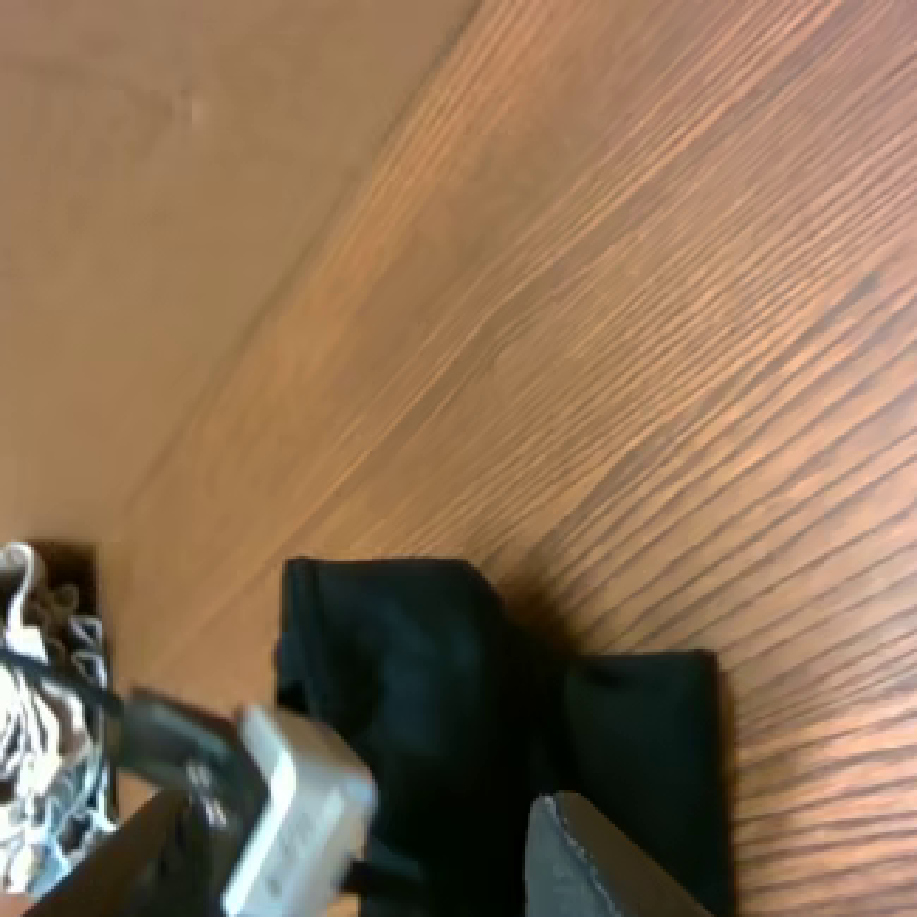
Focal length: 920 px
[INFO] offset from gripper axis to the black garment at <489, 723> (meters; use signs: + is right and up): [0.044, -0.139]
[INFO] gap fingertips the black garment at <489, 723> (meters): 0.246
